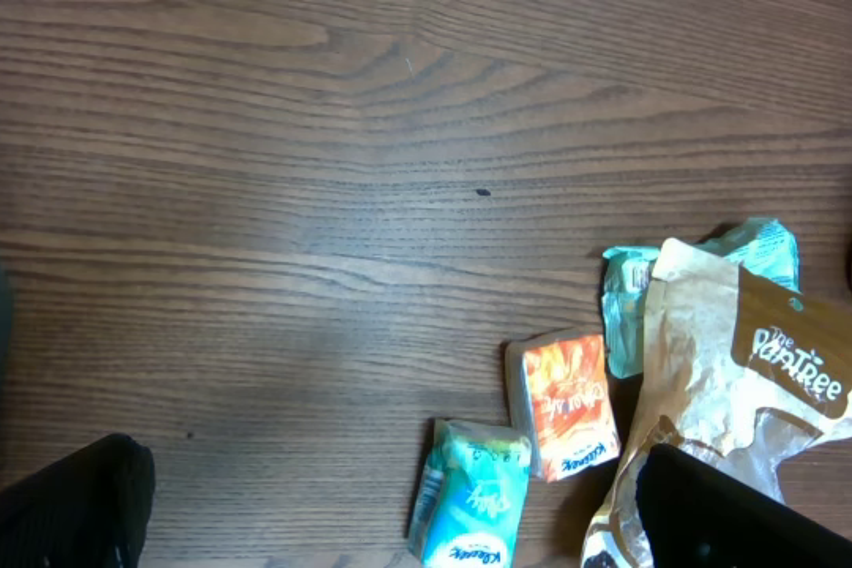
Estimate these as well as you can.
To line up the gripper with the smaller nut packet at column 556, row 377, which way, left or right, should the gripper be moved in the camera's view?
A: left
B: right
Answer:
B
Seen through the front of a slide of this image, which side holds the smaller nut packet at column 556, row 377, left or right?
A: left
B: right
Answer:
B
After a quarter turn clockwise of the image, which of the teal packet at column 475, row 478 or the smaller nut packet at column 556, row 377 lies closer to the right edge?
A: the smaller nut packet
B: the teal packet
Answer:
A
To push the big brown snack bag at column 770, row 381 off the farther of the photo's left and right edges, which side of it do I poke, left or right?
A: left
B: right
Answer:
B
